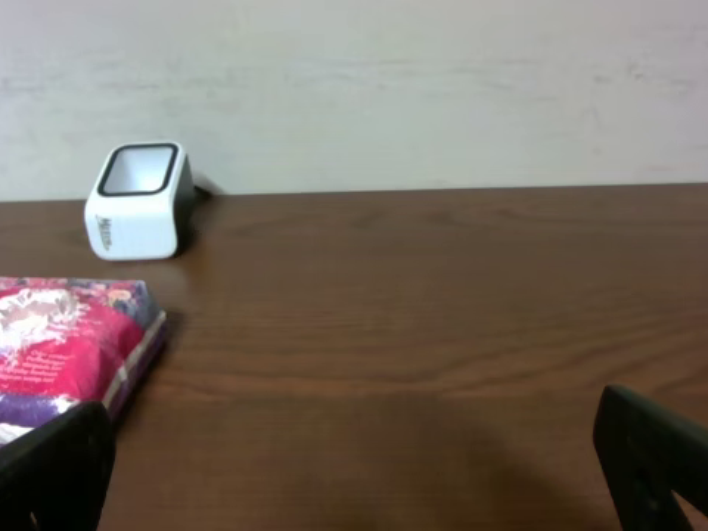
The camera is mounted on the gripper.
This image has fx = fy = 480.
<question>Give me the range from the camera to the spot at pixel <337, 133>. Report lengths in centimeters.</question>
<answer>56.8 cm</answer>
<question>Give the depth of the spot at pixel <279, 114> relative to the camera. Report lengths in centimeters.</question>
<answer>55.4 cm</answer>
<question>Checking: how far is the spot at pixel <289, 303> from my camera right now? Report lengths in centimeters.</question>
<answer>41.5 cm</answer>
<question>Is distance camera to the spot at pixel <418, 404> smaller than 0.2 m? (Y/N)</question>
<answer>N</answer>
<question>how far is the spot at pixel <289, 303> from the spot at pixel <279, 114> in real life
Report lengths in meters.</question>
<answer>0.253 m</answer>
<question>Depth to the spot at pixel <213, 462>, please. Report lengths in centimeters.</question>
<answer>28.2 cm</answer>
